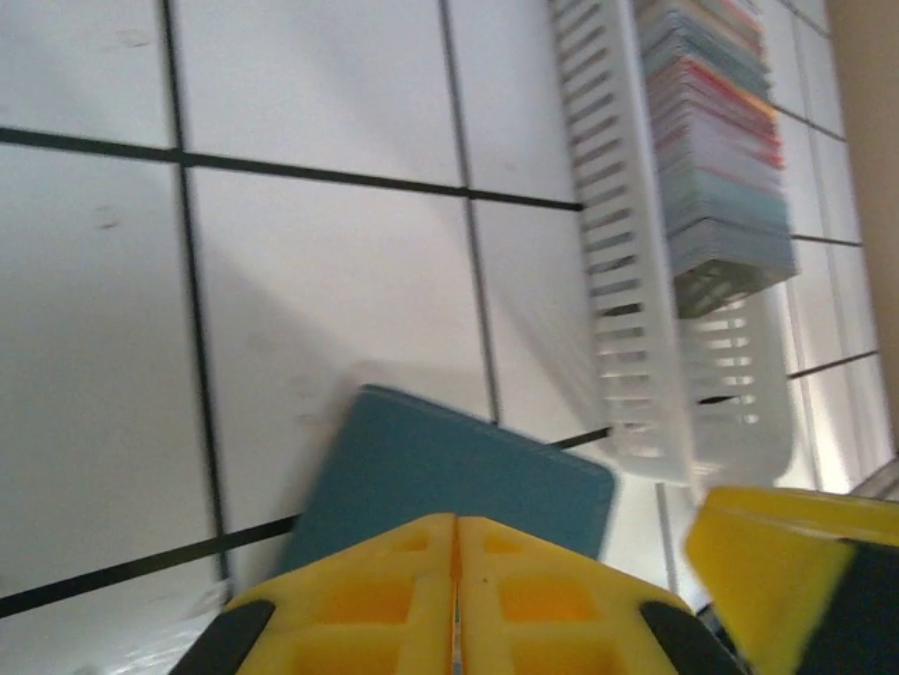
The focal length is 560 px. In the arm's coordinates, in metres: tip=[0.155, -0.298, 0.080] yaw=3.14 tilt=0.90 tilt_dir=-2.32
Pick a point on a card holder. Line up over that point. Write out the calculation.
Card holder: at (450, 470)
Spot straight below the gripper: (277, 499)
Offset right in the picture ~ 0.033 m
Offset up in the picture ~ 0.008 m
Picture right, in the arm's axes = (cos(yaw), sin(yaw)) = (cos(3.14), sin(3.14)) = (-1.000, 0.002)
Picture up, in the arm's axes = (-sin(yaw), cos(yaw)) = (-0.002, -1.000)
Move = offset right * picture right + offset up * picture up = 0.033 * (-1.000, 0.002) + 0.008 * (-0.002, -1.000) = (-0.033, -0.008) m
Target = tip + move = (0.155, -0.298) + (-0.033, -0.008) = (0.122, -0.306) m
Distance to move = sqrt((-0.033)**2 + (-0.008)**2) = 0.034 m
Lined up to begin with (within 0.02 m)? 0.034 >= 0.02, so no
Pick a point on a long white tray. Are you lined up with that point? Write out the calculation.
Long white tray: at (632, 281)
Spot straight below the gripper: (277, 499)
Offset right in the picture ~ 0.132 m
Offset up in the picture ~ 0.077 m
Picture right, in the arm's axes = (cos(yaw), sin(yaw)) = (cos(3.14), sin(3.14)) = (-1.000, 0.002)
Picture up, in the arm's axes = (-sin(yaw), cos(yaw)) = (-0.002, -1.000)
Move = offset right * picture right + offset up * picture up = 0.132 * (-1.000, 0.002) + 0.077 * (-0.002, -1.000) = (-0.132, -0.077) m
Target = tip + move = (0.155, -0.298) + (-0.132, -0.077) = (0.023, -0.375) m
Distance to move = sqrt((-0.132)**2 + (-0.077)**2) = 0.153 m
Lined up (within 0.02 m)? 0.153 >= 0.02, so no
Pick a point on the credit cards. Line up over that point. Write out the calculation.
Credit cards: at (717, 127)
Spot straight below the gripper: (277, 499)
Offset right in the picture ~ 0.148 m
Offset up in the picture ~ 0.136 m
Picture right, in the arm's axes = (cos(yaw), sin(yaw)) = (cos(3.14), sin(3.14)) = (-1.000, 0.002)
Picture up, in the arm's axes = (-sin(yaw), cos(yaw)) = (-0.002, -1.000)
Move = offset right * picture right + offset up * picture up = 0.148 * (-1.000, 0.002) + 0.136 * (-0.002, -1.000) = (-0.148, -0.136) m
Target = tip + move = (0.155, -0.298) + (-0.148, -0.136) = (0.007, -0.434) m
Distance to move = sqrt((-0.148)**2 + (-0.136)**2) = 0.201 m
Lined up to begin with (within 0.02 m)? 0.201 >= 0.02, so no
